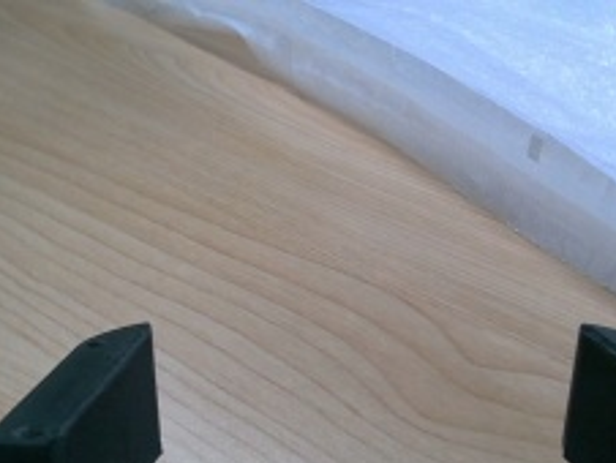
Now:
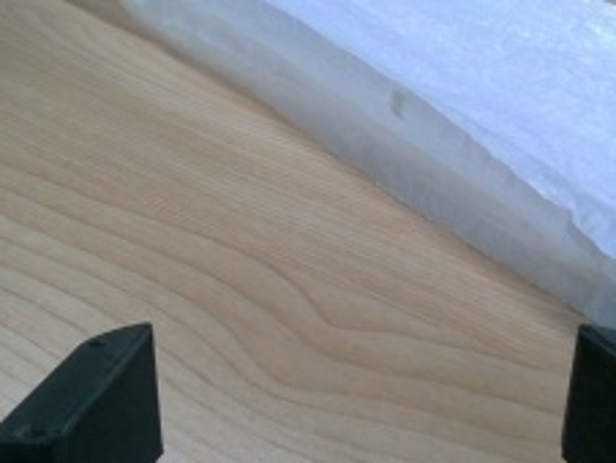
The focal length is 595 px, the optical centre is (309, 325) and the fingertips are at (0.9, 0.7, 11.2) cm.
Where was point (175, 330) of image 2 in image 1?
[321, 363]
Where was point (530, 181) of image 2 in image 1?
out of view
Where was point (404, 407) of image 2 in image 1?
[552, 448]
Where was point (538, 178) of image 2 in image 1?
out of view
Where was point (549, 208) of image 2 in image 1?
out of view
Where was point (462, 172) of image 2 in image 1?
[602, 216]
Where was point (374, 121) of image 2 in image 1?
[508, 164]
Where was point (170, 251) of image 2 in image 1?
[312, 286]
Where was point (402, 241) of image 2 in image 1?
[535, 282]
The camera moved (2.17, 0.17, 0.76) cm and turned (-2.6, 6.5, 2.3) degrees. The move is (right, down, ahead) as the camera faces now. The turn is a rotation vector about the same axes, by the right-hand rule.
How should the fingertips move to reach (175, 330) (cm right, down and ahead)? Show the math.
In image 1: (321, 363)
Lens distortion: small
Corrected for the turn = (321, 363) rotated by (2.6, -6.5, -2.3) degrees = (254, 337)
Shift in x = 254 - 175 = 79 px
Pixels from centre = 254 - 309 = -55 px
Depth = (focal length * move right - pixels from centre * move ahead) / shift = (595 * 2.17 - (-55) * 0.76) / 79 = (1291.15 - (-41.8)) / 79 = 1332.95 / 79 = 16.9 cm
Right of the camera = (x - centre x) * depth / focal length = (175 - 309) * 16.9 / 595 = -3.8 cm
Down from the camera = (y - centre y) * depth / focal length = (330 - 325) * 16.9 / 595 = 0.1 cm
Offset = (right, down, depth) - fingertips = (-3.8, 0.1, 16.9) - (0.9, 0.7, 11.2) = (-4.7, -0.6, 5.7) cm
Between the fingers? no
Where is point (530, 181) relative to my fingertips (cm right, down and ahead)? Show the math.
In image 1: out of view, so can't triangulate
Depth: about 18.1 cm
Right of the camera = (x - centre x) * depth / focal length = (530 - 309) * 18.1 / 595 = 6.7 cm
Down from the camera = (y - centre y) * depth / focal length = (181 - 325) * 18.1 / 595 = -4.4 cm
Offset = (right, down, depth) - fingertips = (6.7, -4.4, 18.1) - (0.9, 0.7, 11.2) = (5.8, -5.1, 6.9) cm
Between the fingers? no
